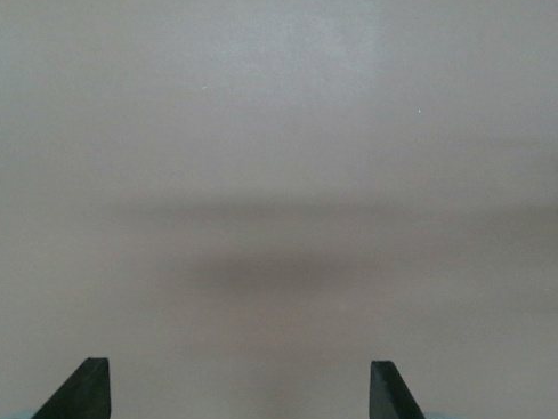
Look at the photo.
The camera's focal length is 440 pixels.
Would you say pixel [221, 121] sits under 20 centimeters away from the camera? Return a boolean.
false

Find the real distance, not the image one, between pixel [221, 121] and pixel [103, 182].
18.0 centimeters

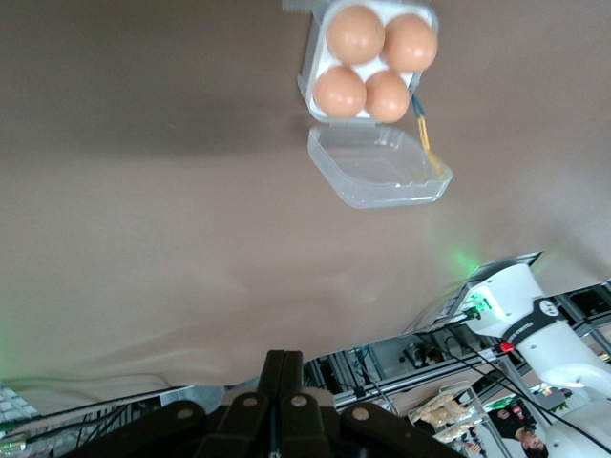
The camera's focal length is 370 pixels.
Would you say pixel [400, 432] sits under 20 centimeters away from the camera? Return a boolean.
true

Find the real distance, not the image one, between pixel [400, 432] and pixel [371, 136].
27.6 centimeters

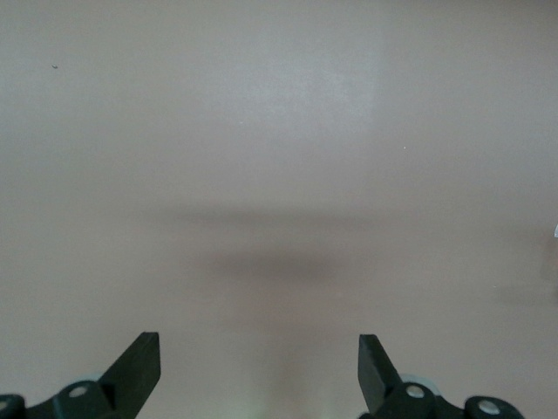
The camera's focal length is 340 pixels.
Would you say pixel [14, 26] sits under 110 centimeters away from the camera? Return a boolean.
true

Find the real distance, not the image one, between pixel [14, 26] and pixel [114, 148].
23.7 centimeters

